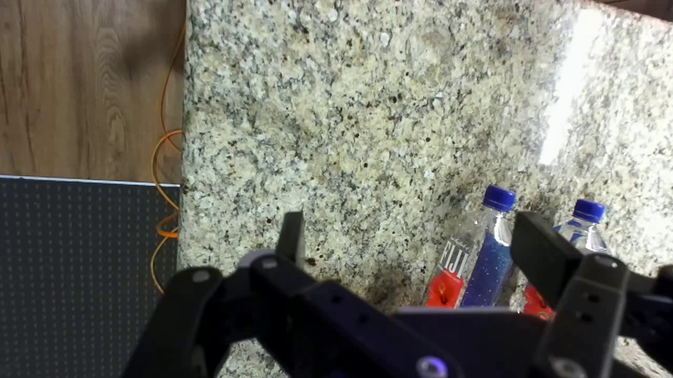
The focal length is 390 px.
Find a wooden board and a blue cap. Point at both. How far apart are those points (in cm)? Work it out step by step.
Wooden board: at (87, 48), depth ≈ 109.2 cm
Blue cap: at (498, 197), depth ≈ 41.2 cm
Difference in the image plane ≈ 97.3 cm
Depth difference = 109.2 - 41.2 = 68.0 cm
Total distance = sqrt(difference in the image plane^2 + depth difference^2) = sqrt(97.3^2 + 68.0^2) = 118.7 cm
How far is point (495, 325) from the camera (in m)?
0.091
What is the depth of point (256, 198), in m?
0.384
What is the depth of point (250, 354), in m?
0.430
